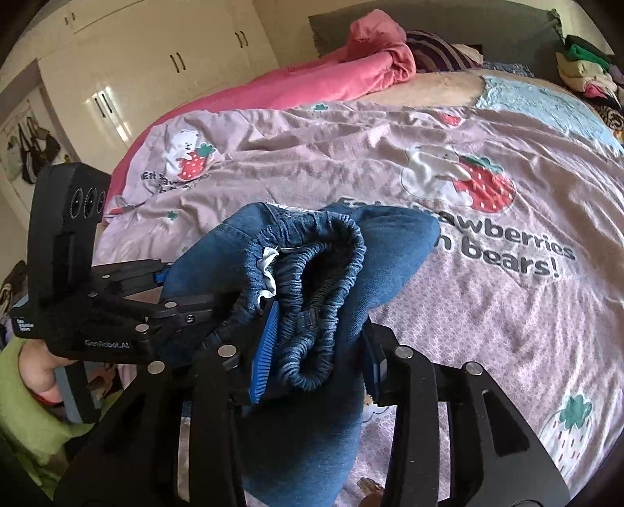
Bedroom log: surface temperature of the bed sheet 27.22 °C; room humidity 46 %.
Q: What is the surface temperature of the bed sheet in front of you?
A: The bed sheet's surface temperature is 27.22 °C.
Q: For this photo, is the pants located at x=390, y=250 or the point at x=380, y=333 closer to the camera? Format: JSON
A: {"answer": "point at x=380, y=333"}
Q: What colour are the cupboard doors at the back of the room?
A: White or cream
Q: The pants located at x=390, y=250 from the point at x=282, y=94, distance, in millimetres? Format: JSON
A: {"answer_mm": 646}
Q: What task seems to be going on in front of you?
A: Someone is using hand-held grippers to fold or handle a piece of clothing on a bed.
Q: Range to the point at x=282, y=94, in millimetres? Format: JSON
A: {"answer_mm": 587}
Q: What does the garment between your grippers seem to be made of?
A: Denim
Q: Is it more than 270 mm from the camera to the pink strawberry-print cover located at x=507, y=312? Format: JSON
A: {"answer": false}
